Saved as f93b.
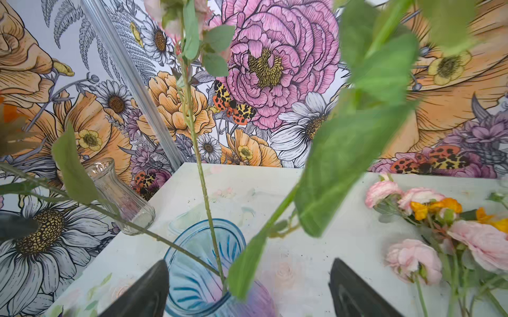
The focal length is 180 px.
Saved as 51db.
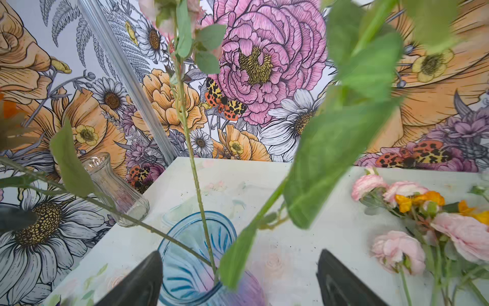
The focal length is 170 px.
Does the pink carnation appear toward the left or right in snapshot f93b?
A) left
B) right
B
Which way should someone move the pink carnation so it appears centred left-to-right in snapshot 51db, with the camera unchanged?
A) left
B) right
A
